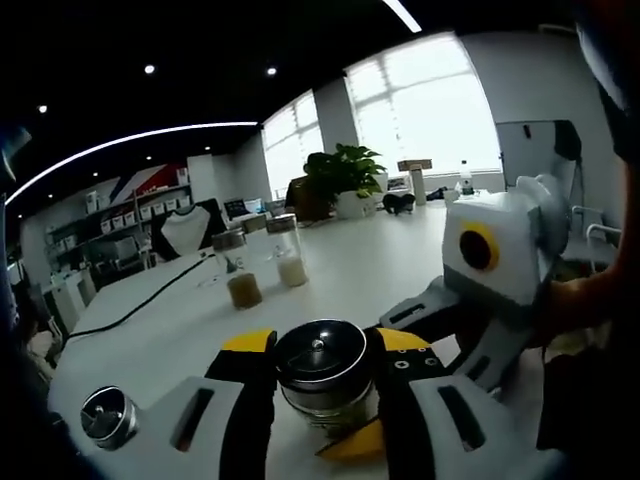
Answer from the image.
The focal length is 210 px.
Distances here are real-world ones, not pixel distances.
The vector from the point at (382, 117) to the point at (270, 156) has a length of 2.60 metres.
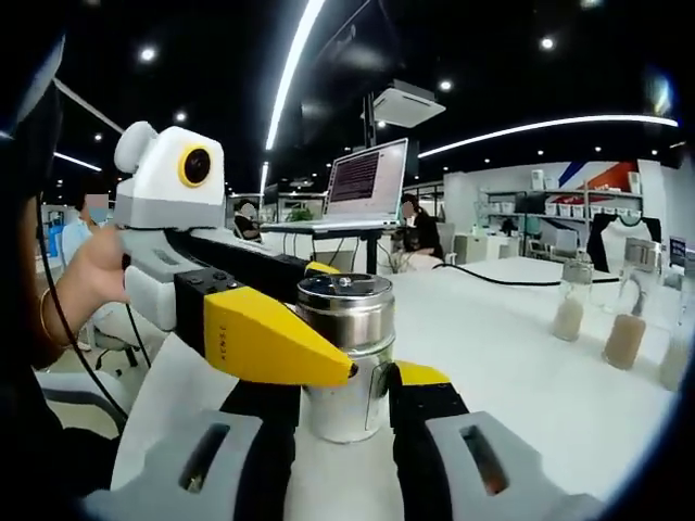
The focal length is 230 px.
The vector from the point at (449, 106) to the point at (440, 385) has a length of 4.03 metres.
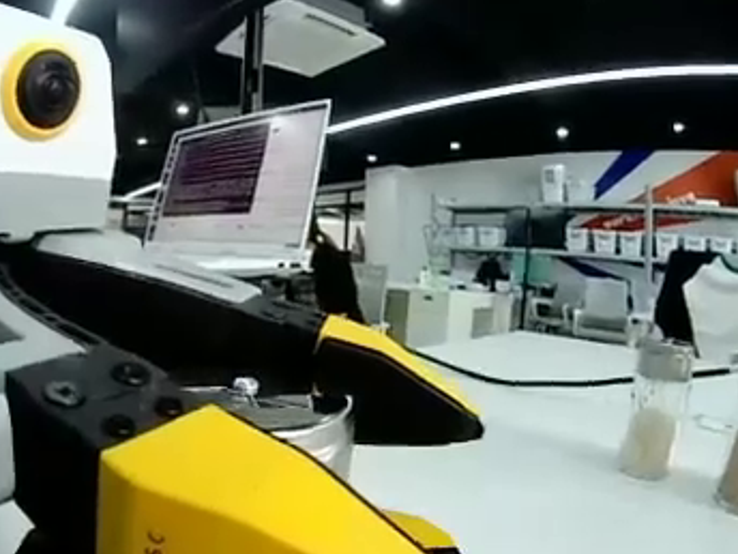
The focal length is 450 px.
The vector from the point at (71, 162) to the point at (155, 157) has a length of 5.27 metres.
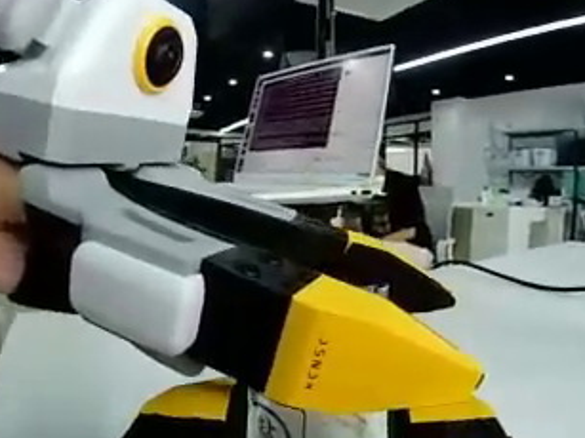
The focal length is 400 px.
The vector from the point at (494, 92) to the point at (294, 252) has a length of 5.85 metres.
